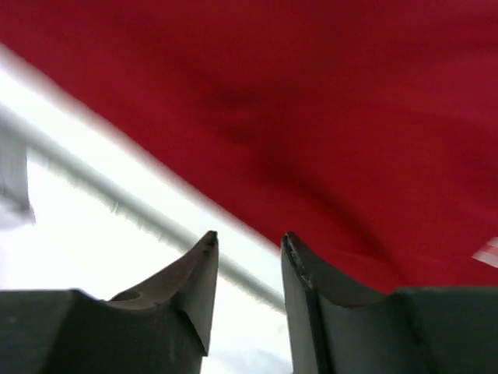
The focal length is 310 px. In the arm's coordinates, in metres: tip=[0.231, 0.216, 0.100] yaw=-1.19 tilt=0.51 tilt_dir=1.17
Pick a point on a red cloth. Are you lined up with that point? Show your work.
Red cloth: at (311, 101)
Going straight down, the gripper lands at: (302, 154)
Error right in the picture ≈ 0.004 m
Error up in the picture ≈ 0.042 m
Picture right, in the arm's axes = (cos(yaw), sin(yaw)) = (cos(-1.19), sin(-1.19)) = (0.372, -0.928)
Picture up, in the arm's axes = (-sin(yaw), cos(yaw)) = (0.928, 0.372)
Move = error right * picture right + error up * picture up = 0.004 * (0.372, -0.928) + 0.042 * (0.928, 0.372) = (0.040, 0.012) m
Target = tip + move = (0.231, 0.216) + (0.040, 0.012) = (0.271, 0.228) m
Distance to move = sqrt(0.040^2 + 0.012^2) = 0.042 m
Lined up (within 0.02 m)? 0.042 >= 0.02, so no
